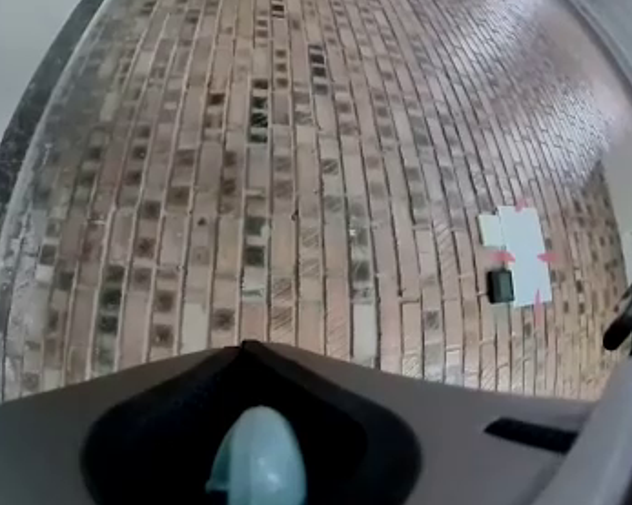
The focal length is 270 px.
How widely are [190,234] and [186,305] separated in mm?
147

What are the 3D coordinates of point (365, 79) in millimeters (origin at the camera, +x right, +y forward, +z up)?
(171, 750, 511)

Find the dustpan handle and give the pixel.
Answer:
(257, 471)

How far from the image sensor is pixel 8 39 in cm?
29.3

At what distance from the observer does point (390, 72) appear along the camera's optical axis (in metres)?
0.79

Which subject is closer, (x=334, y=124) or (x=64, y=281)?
(x=64, y=281)

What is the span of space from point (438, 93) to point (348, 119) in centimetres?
38.4

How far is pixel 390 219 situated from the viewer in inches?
26.18

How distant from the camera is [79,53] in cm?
50.2

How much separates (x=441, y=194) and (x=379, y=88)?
358 millimetres

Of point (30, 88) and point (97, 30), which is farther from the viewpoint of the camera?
point (97, 30)

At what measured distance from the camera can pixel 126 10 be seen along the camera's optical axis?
577mm

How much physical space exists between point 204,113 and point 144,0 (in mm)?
632

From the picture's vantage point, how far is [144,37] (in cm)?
57.7

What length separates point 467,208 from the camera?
0.74 meters

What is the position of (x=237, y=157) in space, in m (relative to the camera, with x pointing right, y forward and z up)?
(-0.174, 0.587, 0.218)

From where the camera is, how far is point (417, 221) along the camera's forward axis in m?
0.69
